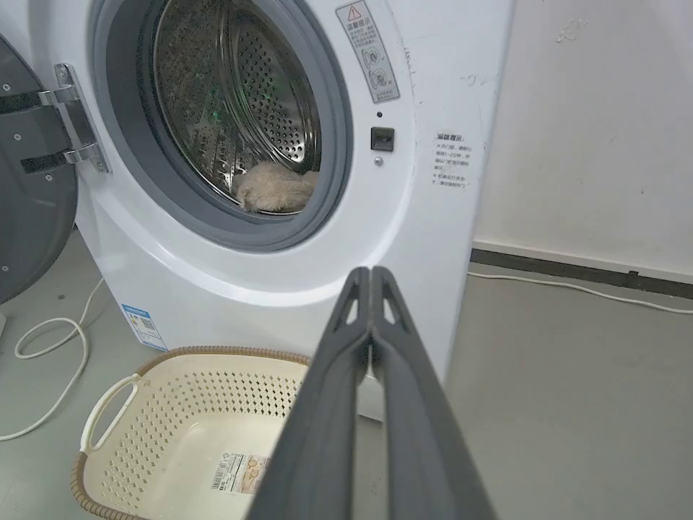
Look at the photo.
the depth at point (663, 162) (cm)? 66.7 centimeters
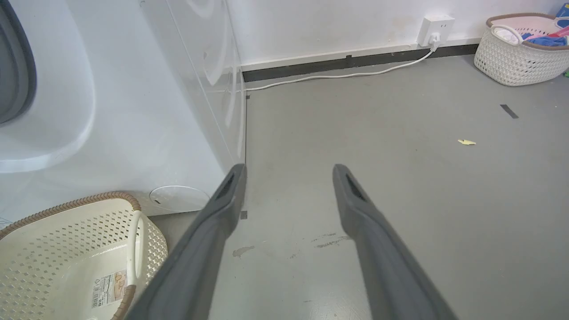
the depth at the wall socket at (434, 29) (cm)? 72.2 centimeters
